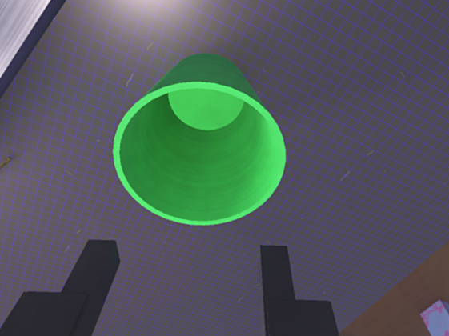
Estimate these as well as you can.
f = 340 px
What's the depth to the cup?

Looks like 9.9 inches.

